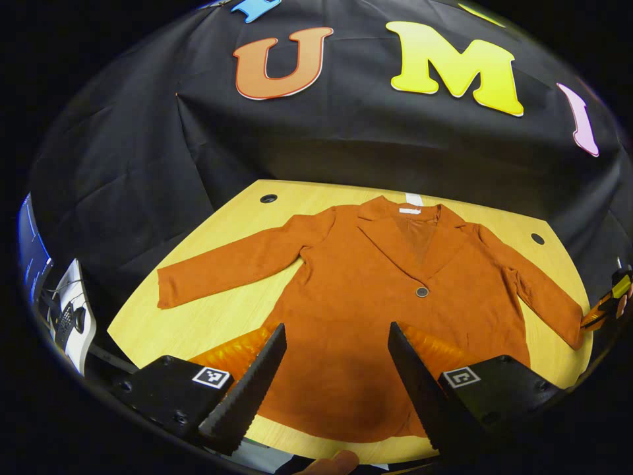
| closer to camera (the spot at <222, 150> vs the spot at <468, 321>) | spot at <468, 321> |
| closer to camera (the spot at <388, 251> vs the spot at <206, 198>) | spot at <388, 251> |
| closer to camera (the spot at <254, 369> vs the spot at <357, 132>) | spot at <254, 369> |
| depth reading for the spot at <425, 340> (cm) | 10.1 |
| direct distance the spot at <222, 150>–the spot at <254, 369> (cm) | 74.9 |
